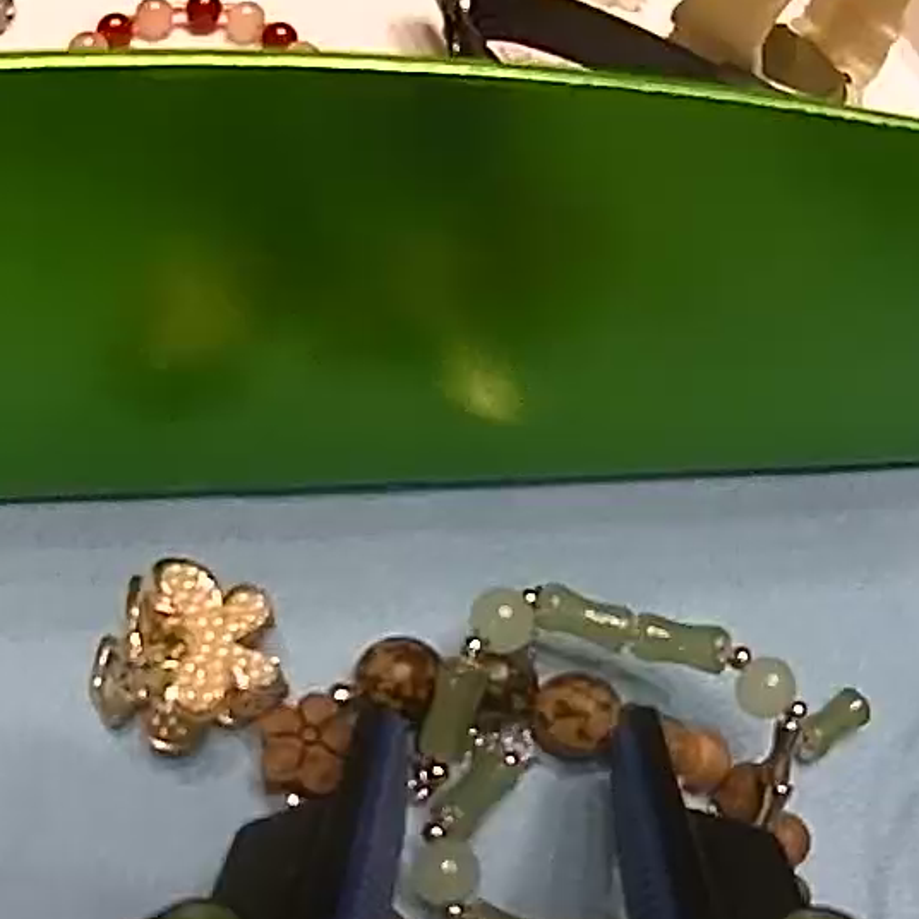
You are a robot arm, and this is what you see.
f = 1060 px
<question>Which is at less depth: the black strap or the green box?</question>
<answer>The green box, by the look of it.</answer>
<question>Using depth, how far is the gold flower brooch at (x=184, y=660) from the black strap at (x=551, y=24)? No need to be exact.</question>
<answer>~6 inches</answer>
